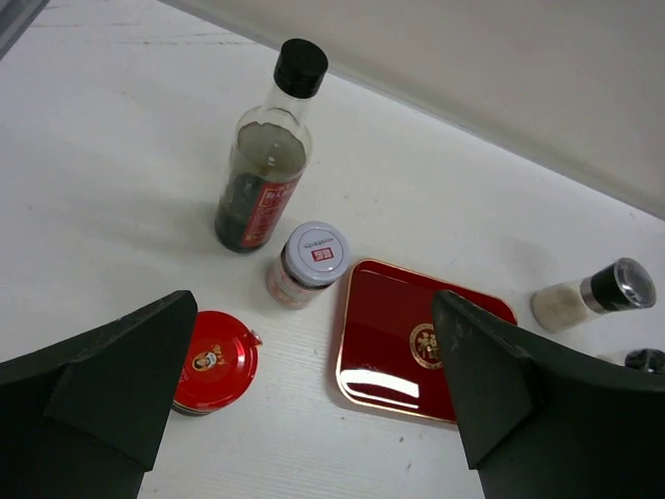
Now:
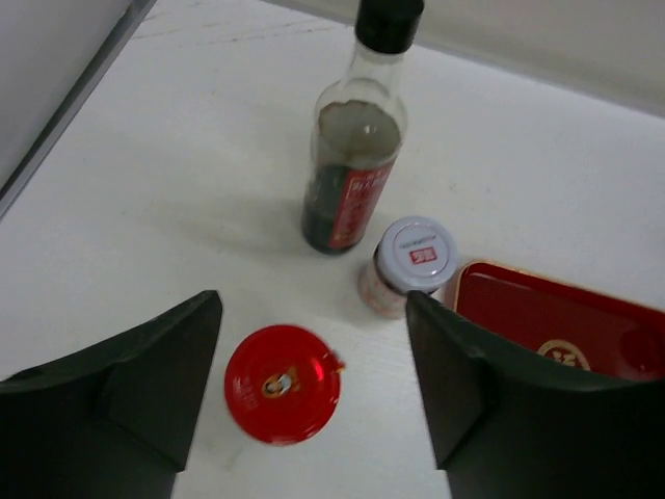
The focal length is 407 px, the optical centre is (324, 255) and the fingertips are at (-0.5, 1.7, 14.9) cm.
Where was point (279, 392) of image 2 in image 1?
[206, 366]
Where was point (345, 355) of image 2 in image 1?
[260, 335]
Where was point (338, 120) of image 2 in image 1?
[255, 137]
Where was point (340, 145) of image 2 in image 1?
[256, 159]
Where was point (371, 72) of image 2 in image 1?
[286, 105]
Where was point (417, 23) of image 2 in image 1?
[322, 77]
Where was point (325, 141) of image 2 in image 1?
[243, 155]
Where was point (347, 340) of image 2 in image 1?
[257, 327]
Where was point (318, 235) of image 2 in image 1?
[231, 235]
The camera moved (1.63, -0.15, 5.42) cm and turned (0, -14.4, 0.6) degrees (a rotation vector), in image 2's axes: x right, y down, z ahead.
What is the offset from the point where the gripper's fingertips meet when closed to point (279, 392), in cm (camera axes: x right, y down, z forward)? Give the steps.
In image 1: (206, 366)
Lens distortion: small
With the camera's turn undone = (206, 366) rotated by (0, 14.4, -0.6) degrees = (313, 362)
Parallax in x = 313 − 279 = 34 px
Pixels from centre = 313 − 324 = -11 px
Depth = (focal length × move right − pixels from centre × move ahead) ÷ parallax = (407 × 1.63 − (-11) × 5.42) ÷ 34 = (663.41 − (-59.62)) ÷ 34 = 723.03 ÷ 34 = 21.3 cm
Right of the camera = (x − centre x) × depth ÷ focal length = (279 − 324) × 21.3 ÷ 407 = -2.4 cm
Down from the camera = (y − centre y) × depth ÷ focal length = (392 − 255) × 21.3 ÷ 407 = 7.2 cm
From the fingertips = (right, down, depth) − fingertips = (-2.4, 7.2, 21.3) − (-0.5, 1.7, 14.9) = (-1.9, 5.5, 6.4) cm
If I closed now, would that point be between the fingertips? no
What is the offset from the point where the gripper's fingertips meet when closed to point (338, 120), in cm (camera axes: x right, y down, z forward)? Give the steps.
In image 1: (255, 137)
Lens distortion: small
With the camera's turn undone = (255, 137) rotated by (0, 14.4, -0.6) degrees = (357, 138)
Parallax in x = 357 − 338 = 19 px
Pixels from centre = 357 − 324 = 33 px
Depth = (focal length × move right − pixels from centre × move ahead) ÷ parallax = (407 × 1.63 − 33 × 5.42) ÷ 19 = (663.41 − 178.86) ÷ 19 = 484.55 ÷ 19 = 25.5 cm
Right of the camera = (x − centre x) × depth ÷ focal length = (338 − 324) × 25.5 ÷ 407 = 0.9 cm
Down from the camera = (y − centre y) × depth ÷ focal length = (120 − 255) × 25.5 ÷ 407 = -8.5 cm
From the fingertips = (right, down, depth) − fingertips = (0.9, -8.5, 25.5) − (-0.5, 1.7, 14.9) = (1.4, -10.2, 10.6) cm
If I closed now, would that point be between the fingertips? no
